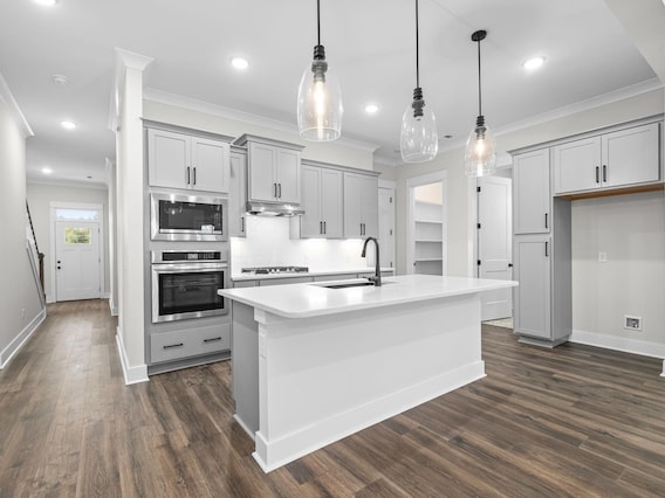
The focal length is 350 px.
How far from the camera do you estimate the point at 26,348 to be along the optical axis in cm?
420

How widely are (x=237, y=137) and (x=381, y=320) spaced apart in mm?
3241

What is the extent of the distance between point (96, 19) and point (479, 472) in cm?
403

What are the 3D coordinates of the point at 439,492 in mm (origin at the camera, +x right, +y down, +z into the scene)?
(527, 1210, 1761)

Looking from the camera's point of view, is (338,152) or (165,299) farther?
(338,152)

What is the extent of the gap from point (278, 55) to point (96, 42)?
155cm

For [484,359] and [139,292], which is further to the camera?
[484,359]

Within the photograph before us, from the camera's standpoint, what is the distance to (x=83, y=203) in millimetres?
8633

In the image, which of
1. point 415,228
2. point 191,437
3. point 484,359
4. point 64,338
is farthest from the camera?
point 415,228

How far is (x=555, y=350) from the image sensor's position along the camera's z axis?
4.20 metres

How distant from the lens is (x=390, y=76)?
371cm

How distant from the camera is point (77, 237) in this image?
8.57 meters

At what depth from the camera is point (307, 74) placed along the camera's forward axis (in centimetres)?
189

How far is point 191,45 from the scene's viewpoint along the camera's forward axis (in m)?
3.02

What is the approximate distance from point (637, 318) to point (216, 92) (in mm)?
5383

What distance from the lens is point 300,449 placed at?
2060 millimetres

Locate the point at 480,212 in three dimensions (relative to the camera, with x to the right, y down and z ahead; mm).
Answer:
(2354, -589, 5705)

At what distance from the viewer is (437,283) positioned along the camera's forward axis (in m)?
2.92

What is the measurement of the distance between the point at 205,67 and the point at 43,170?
6.25m

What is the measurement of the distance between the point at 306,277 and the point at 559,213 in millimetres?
3146

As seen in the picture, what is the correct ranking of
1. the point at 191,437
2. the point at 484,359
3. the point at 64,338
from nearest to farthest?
the point at 191,437, the point at 484,359, the point at 64,338

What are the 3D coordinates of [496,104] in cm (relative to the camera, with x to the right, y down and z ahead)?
(203, -179, 444)

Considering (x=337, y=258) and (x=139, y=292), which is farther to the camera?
(x=337, y=258)
